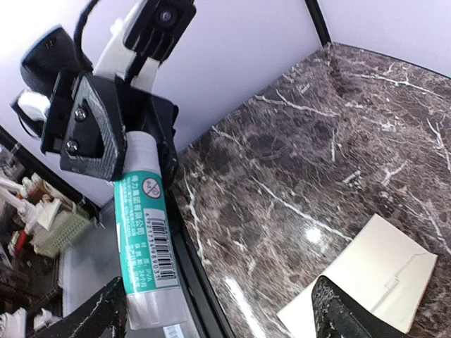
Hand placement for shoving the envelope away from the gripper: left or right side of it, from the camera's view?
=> Left
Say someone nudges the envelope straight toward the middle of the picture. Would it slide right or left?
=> Left
